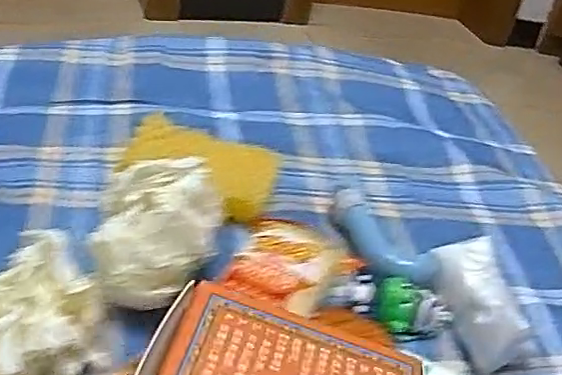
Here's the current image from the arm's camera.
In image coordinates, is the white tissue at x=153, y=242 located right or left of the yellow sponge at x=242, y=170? left
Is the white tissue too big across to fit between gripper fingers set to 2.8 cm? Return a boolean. True
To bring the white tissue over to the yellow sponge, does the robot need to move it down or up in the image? up
